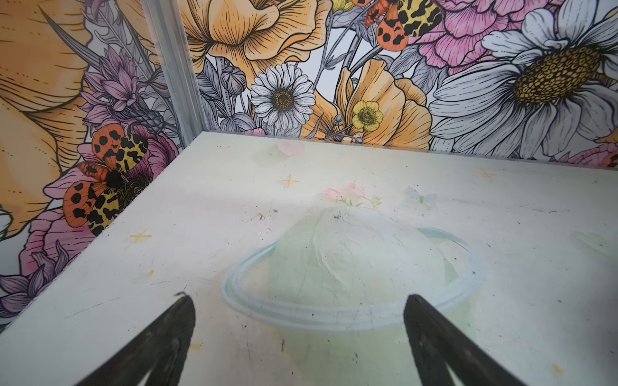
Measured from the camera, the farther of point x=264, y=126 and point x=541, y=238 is point x=264, y=126.
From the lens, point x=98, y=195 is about 295 mm away.
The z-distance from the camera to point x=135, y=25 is 325 mm.
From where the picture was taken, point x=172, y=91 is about 410 mm away.
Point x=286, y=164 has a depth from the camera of 368 mm.
